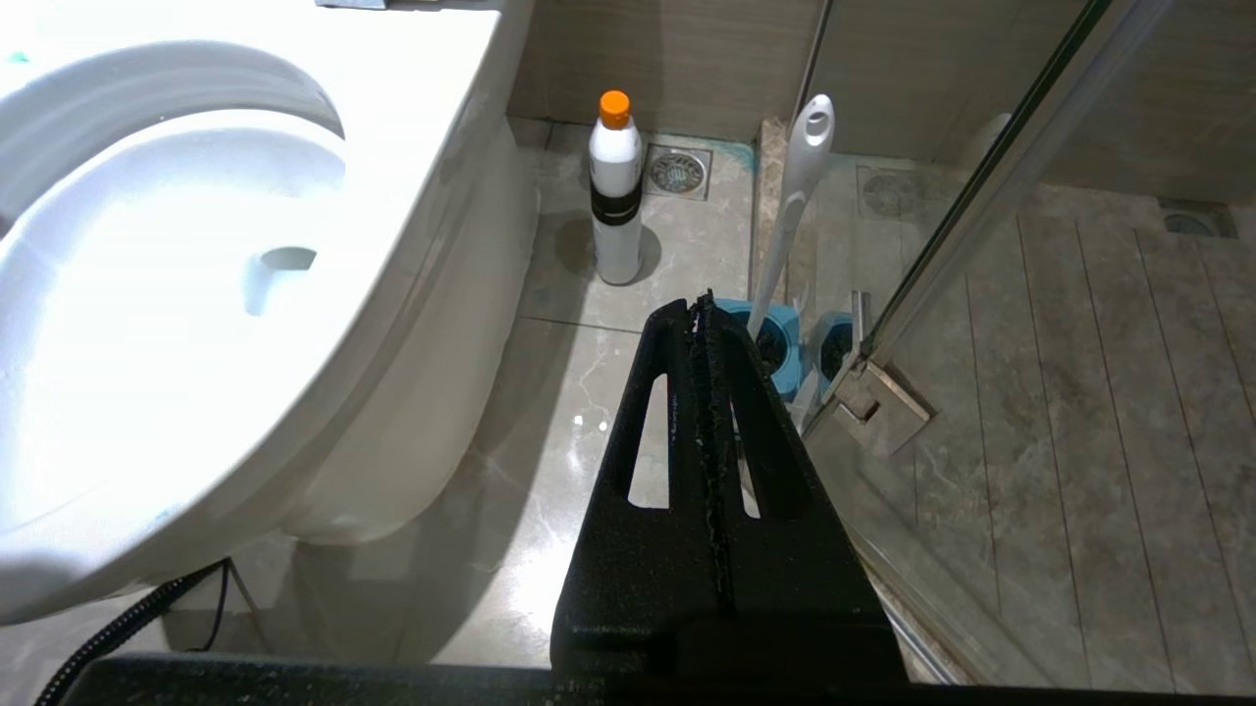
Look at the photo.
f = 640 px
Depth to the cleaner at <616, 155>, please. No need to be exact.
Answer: 0.65m
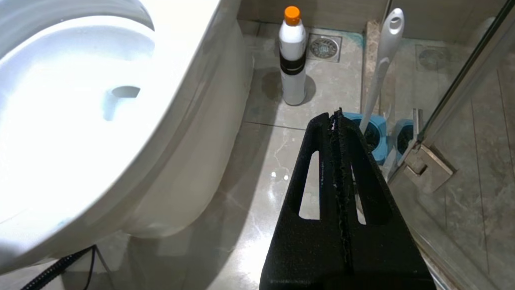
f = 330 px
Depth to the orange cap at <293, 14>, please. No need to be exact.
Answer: 0.63m
